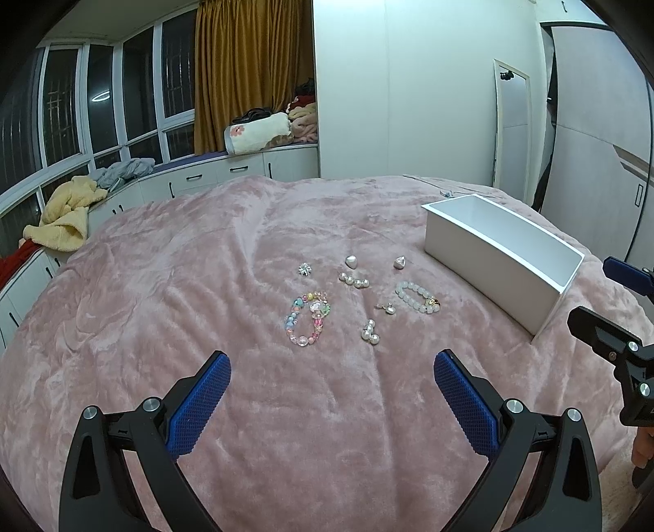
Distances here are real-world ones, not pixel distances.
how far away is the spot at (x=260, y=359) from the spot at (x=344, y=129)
~1283 mm
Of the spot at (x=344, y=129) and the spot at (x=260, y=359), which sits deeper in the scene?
the spot at (x=344, y=129)
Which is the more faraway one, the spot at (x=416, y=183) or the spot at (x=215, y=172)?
the spot at (x=215, y=172)
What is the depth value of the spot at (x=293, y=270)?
~387 mm
